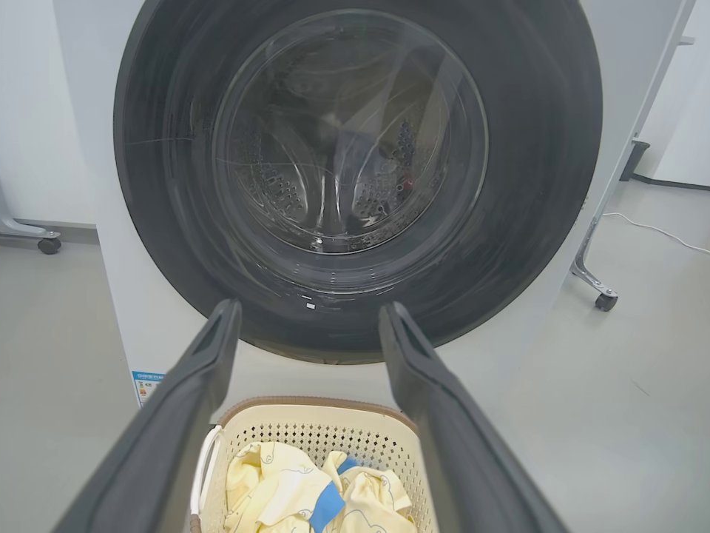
> which is nearer, point (490,347) or point (578,285)
Reply in plain English.
Point (490,347), by the look of it.
> distance from camera to point (397,265)? No need to be exact. Reply in plain English.
I'd estimate 48 centimeters.
> Compute the depth of point (346,306) in camera coordinates. No need to be exact. Reply in plain English.
Approximately 46 centimeters.
> Need depth of point (220,179) from the camera. No need to be exact. Reply in plain English.
Depth: 40 centimeters.
> What's the length of the vector from point (397,265) to point (578,285)? No need to be exact. Reply in plain English.
Close to 104 centimeters.
